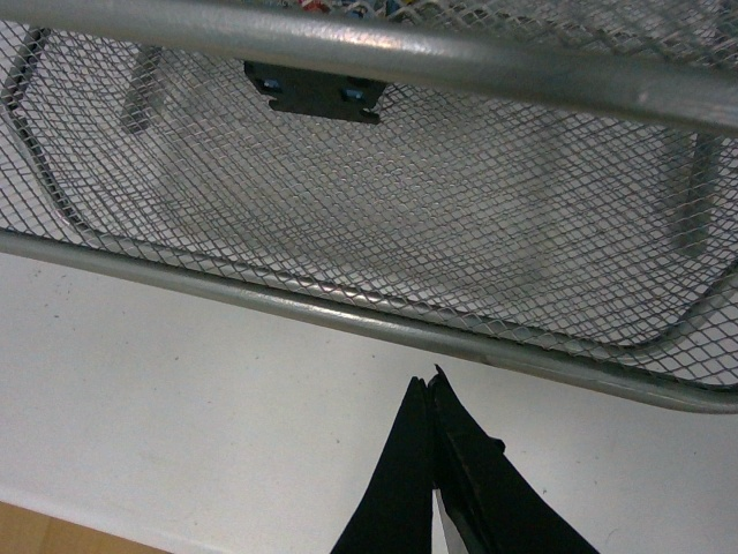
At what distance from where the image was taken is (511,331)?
0.415ft

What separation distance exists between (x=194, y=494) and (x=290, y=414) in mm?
54

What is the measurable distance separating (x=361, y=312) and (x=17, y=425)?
0.598 feet

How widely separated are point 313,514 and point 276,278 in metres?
0.104

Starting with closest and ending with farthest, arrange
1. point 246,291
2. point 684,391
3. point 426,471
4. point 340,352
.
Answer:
point 426,471, point 684,391, point 246,291, point 340,352

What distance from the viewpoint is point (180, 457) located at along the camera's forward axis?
19.9 cm

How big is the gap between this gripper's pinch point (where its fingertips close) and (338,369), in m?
0.099

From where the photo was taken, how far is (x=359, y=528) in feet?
0.202

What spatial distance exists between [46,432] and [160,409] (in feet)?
0.182

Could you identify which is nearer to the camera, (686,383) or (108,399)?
(686,383)

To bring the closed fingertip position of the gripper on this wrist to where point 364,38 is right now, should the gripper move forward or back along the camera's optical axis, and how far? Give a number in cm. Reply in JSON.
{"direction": "back", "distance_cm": 2.0}

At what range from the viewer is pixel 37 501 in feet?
0.663

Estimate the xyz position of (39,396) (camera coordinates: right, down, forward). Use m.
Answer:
(-0.151, 0.052, 0.209)

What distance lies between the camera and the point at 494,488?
6.8 cm

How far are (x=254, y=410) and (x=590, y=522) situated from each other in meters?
0.144

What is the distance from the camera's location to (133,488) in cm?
19.9

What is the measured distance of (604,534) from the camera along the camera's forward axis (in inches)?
7.00

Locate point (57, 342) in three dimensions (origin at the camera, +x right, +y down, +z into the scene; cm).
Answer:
(-14.5, 2.8, 21.1)

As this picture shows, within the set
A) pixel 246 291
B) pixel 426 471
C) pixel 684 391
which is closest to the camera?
pixel 426 471

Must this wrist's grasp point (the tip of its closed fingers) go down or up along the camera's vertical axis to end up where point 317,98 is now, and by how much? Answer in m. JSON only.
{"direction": "up", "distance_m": 0.068}

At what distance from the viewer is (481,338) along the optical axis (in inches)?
4.84

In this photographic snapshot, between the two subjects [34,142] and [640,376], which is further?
[34,142]

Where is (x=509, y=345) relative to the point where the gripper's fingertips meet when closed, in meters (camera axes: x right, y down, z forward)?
(0.029, -0.006, 0.022)

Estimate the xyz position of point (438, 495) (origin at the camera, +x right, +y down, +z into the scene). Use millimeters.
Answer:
(13, 41, 87)

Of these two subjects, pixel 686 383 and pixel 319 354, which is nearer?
pixel 686 383

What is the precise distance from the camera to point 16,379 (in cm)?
21.1

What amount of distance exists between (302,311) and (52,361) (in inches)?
5.65
